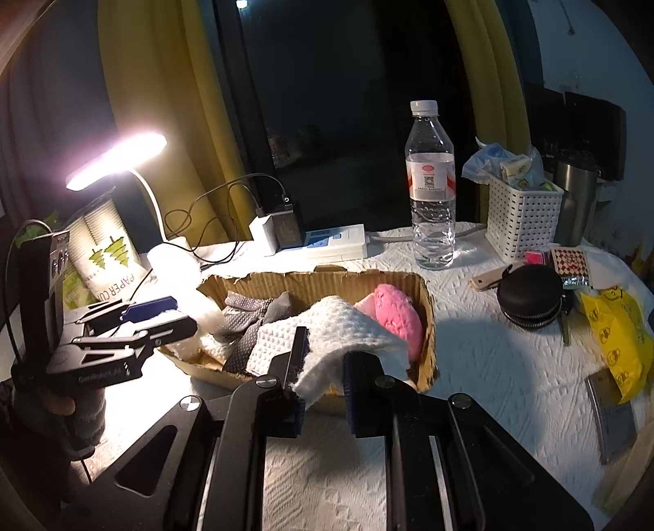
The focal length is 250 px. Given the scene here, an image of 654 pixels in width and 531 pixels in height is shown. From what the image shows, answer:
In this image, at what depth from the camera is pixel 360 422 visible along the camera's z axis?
2.60 inches

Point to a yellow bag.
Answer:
[617, 339]

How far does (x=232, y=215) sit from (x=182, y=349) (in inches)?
18.35

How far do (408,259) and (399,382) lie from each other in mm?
312

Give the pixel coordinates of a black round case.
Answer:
(529, 302)

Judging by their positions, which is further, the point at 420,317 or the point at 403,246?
the point at 403,246

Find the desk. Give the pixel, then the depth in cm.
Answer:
(470, 351), 21.3 cm

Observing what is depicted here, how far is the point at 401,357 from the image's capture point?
0.109 metres

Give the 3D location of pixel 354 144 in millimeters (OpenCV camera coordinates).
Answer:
(99, -392, 739)

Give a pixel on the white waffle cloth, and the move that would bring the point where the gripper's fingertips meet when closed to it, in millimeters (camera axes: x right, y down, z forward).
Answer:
(327, 327), offset (1, -8, -13)

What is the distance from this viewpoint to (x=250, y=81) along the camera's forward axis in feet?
1.877

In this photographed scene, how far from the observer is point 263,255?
1.352 feet

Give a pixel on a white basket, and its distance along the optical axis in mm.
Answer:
[521, 212], 250 mm

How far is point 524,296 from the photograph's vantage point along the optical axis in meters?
0.201

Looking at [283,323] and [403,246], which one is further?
[403,246]

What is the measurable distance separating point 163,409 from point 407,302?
0.961ft

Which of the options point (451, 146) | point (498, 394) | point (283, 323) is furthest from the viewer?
point (451, 146)

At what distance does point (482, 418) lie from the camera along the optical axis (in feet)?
0.176

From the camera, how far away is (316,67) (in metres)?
0.588

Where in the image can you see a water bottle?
[430,188]

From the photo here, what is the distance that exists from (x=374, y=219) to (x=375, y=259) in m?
0.552

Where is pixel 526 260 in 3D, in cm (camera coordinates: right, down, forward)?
(29.4, -0.9, 27.7)

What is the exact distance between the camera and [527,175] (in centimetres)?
23.7
